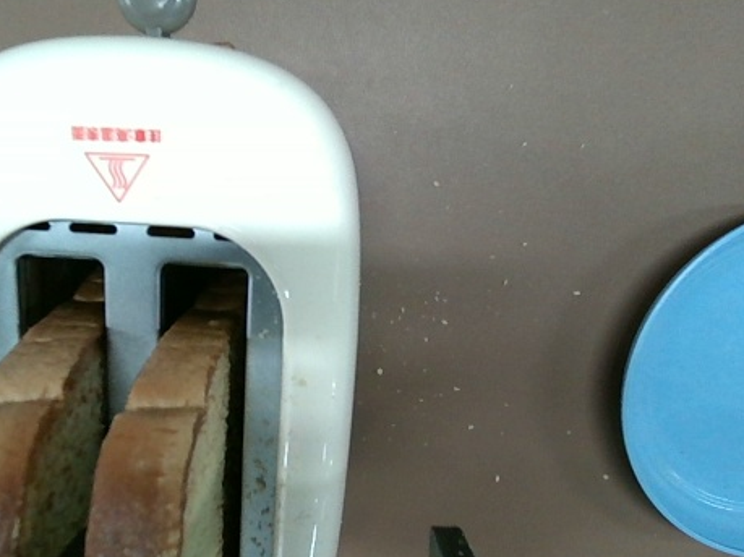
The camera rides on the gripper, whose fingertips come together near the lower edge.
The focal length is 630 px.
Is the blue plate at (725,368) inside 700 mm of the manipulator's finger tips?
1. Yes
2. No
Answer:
1
